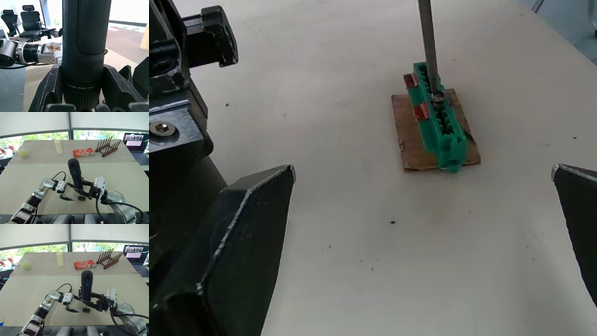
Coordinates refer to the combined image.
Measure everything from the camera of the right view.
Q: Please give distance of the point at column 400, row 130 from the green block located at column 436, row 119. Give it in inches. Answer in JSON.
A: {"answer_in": 0.7}
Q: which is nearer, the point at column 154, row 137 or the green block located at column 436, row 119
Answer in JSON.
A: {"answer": "point at column 154, row 137"}
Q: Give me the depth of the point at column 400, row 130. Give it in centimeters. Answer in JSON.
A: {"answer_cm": 14.5}
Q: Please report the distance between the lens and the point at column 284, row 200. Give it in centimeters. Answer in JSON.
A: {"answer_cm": 9.4}
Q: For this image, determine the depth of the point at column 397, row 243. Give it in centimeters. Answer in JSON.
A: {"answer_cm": 11.9}
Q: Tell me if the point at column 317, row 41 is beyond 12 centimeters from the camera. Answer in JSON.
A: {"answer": true}
